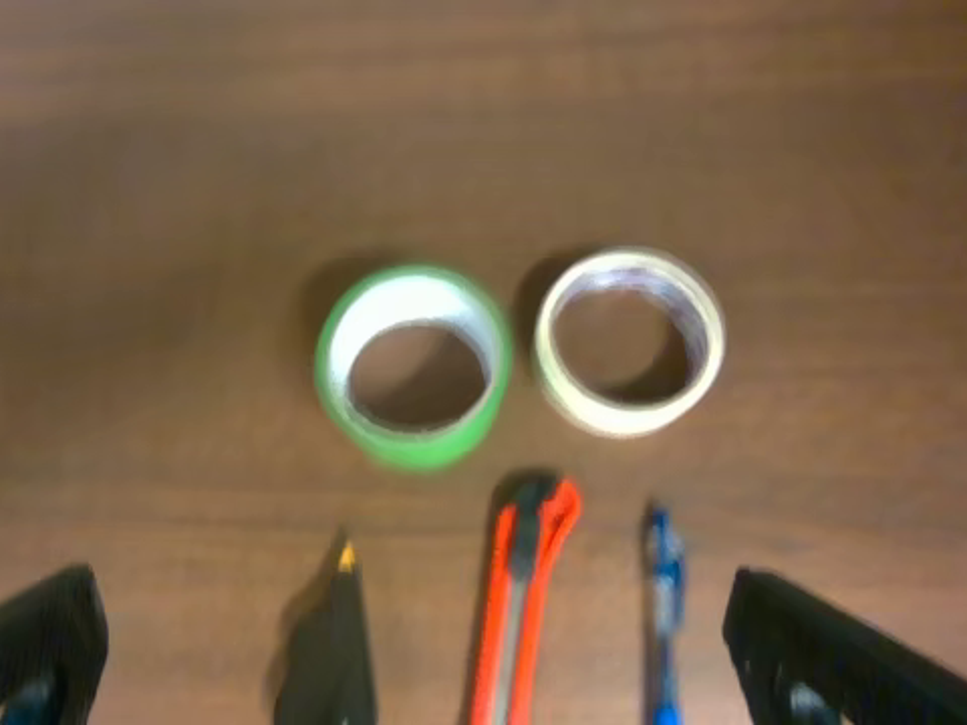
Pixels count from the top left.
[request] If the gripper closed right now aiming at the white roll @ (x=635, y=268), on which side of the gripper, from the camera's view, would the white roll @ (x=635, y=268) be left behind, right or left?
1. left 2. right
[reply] 2.
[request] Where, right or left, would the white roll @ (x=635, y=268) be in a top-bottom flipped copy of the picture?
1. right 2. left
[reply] 1.
